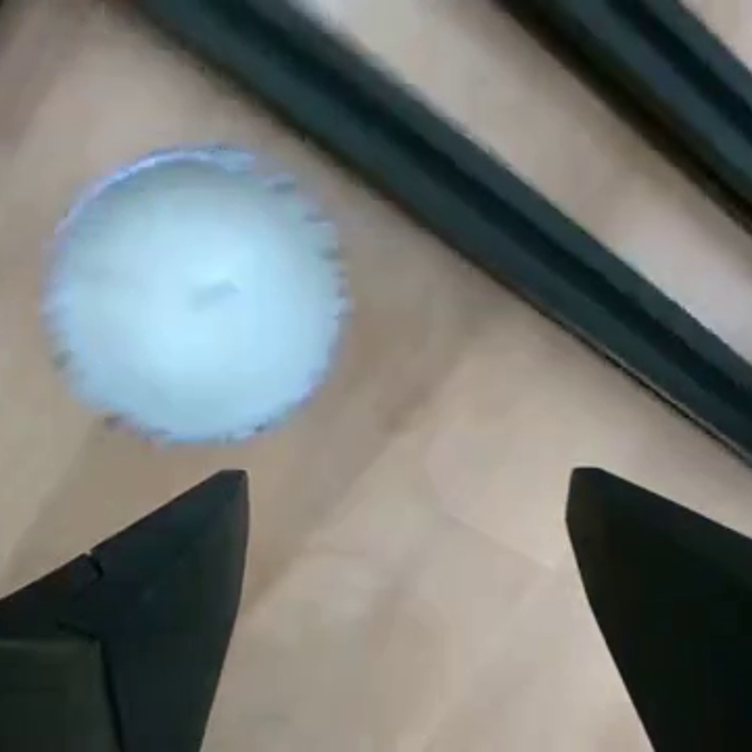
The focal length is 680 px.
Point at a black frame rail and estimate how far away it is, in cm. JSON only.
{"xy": [257, 38], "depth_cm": 14.7}
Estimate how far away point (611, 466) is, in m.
0.22
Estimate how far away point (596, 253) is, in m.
0.18
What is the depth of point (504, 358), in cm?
19.8
